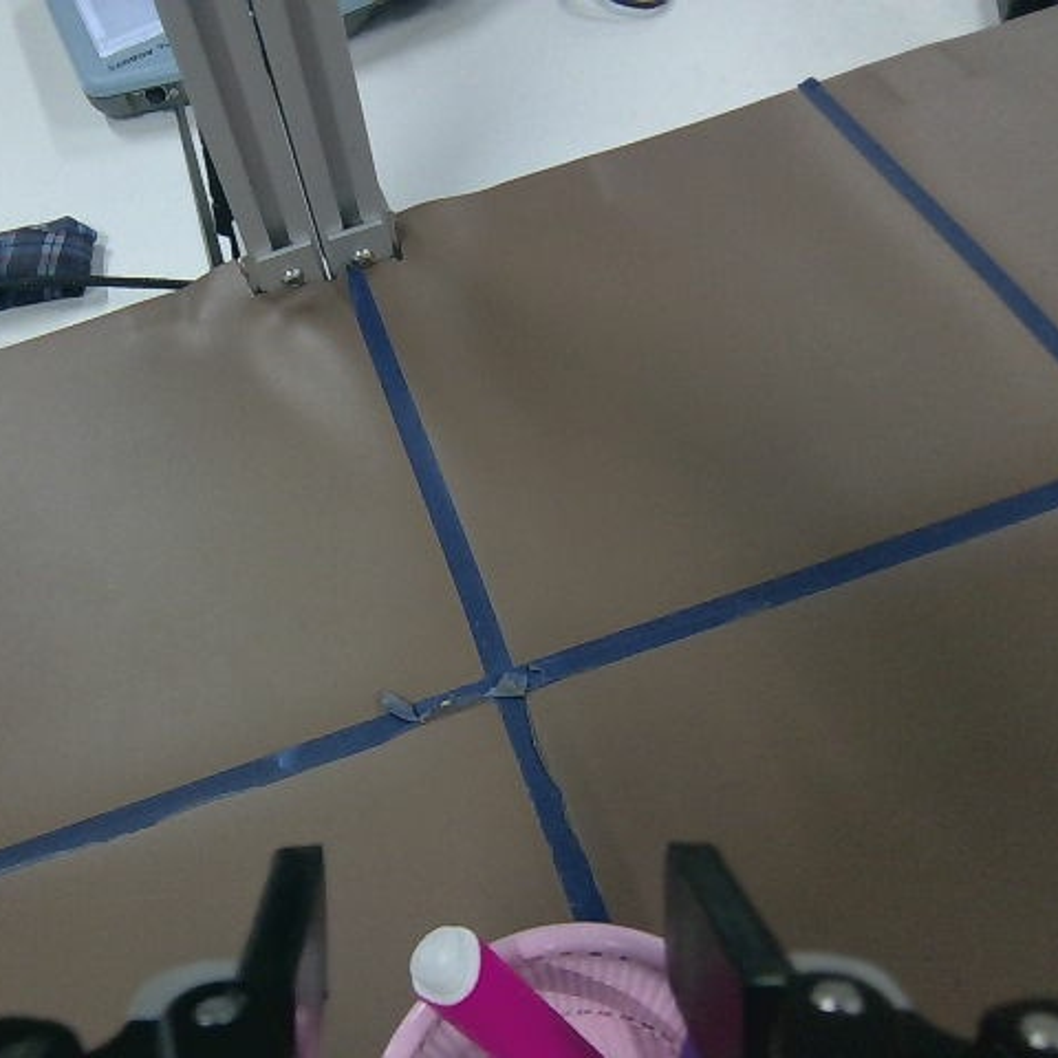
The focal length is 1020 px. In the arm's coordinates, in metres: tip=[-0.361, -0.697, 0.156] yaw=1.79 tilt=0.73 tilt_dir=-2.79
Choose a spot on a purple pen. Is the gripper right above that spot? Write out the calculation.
Purple pen: pixel (463, 979)
Where the gripper would land: (511, 967)
Gap right in the picture ≈ -0.008 m
Gap up in the picture ≈ -0.003 m
Picture right, in the arm's axes = (cos(yaw), sin(yaw)) = (cos(1.79), sin(1.79)) = (-0.217, 0.976)
Picture up, in the arm's axes = (-sin(yaw), cos(yaw)) = (-0.976, -0.217)
Move = gap right * picture right + gap up * picture up = -0.008 * (-0.217, 0.976) + (-0.003) * (-0.976, -0.217) = (0.005, -0.007) m
Goal = tip + move = (-0.361, -0.697) + (0.005, -0.007) = (-0.356, -0.704) m
Distance to move = sqrt(0.005^2 + (-0.007)^2) = 0.009 m
Lined up (within 0.02 m)? 0.009 < 0.02, so yes
